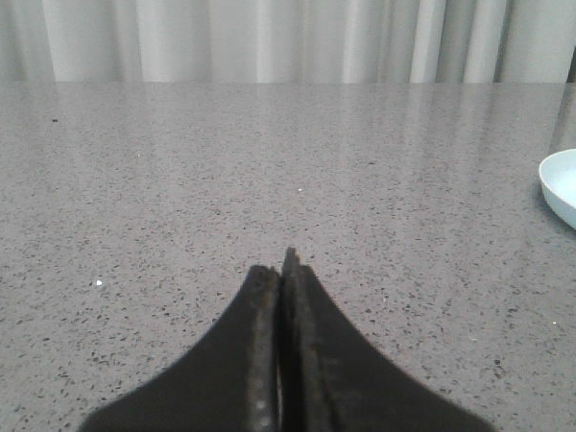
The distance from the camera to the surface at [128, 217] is 32 cm.
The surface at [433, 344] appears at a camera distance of 22 cm.
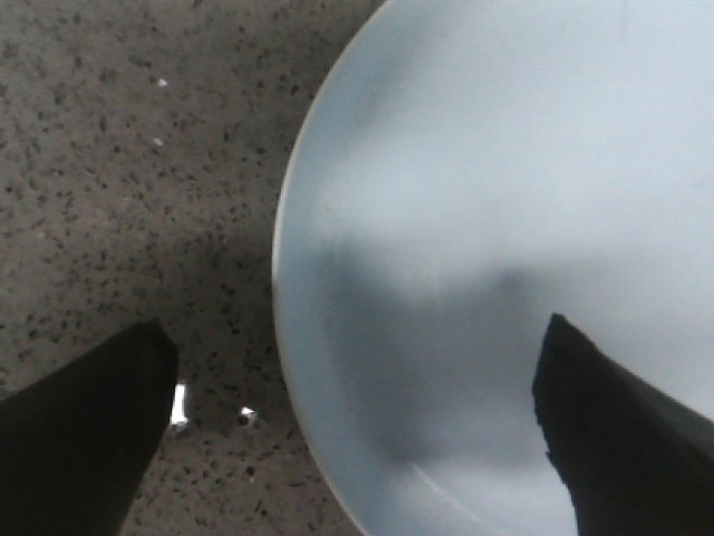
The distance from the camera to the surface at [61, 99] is 15 cm.
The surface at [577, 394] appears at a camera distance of 9 cm.
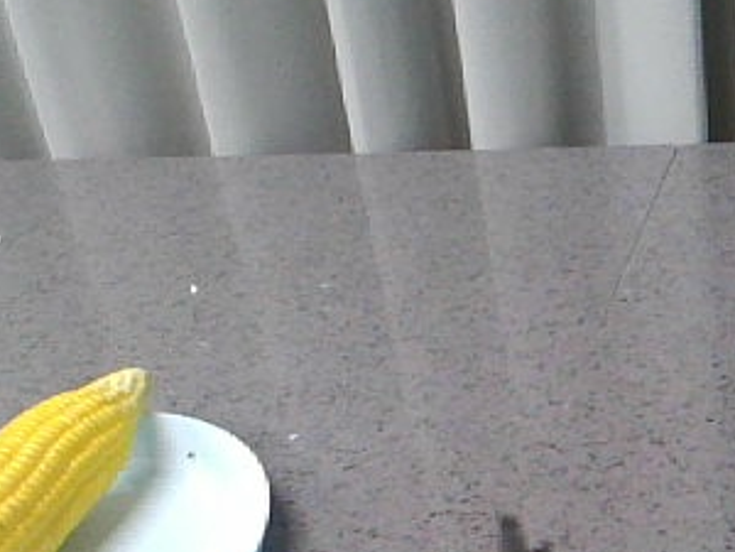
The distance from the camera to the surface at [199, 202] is 78 cm.
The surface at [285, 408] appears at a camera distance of 53 cm.
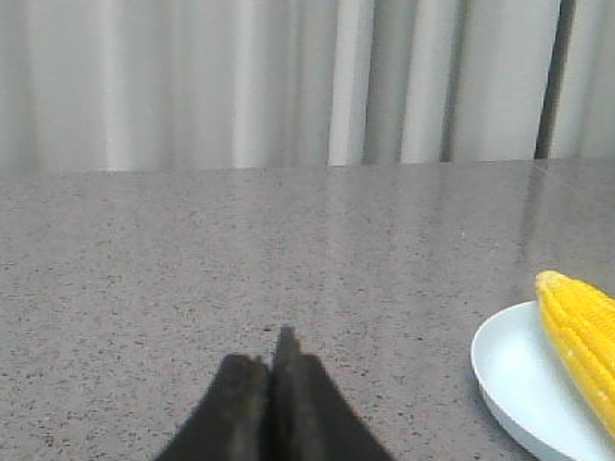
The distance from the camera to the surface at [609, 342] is 39 cm.
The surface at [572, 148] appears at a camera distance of 89 cm.
